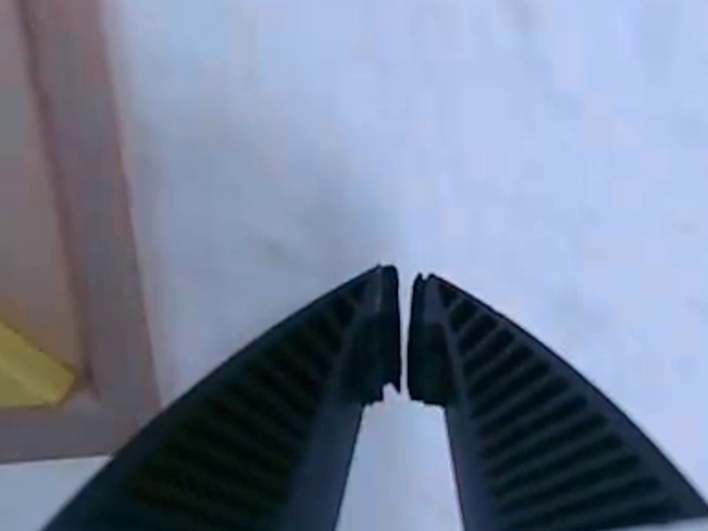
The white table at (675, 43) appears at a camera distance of 12 cm.
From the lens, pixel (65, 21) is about 12 cm away.
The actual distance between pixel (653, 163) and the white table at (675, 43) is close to 2 cm.
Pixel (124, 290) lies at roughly 13 cm from the camera.
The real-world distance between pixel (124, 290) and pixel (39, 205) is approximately 2 cm.
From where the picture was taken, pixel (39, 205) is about 13 cm away.
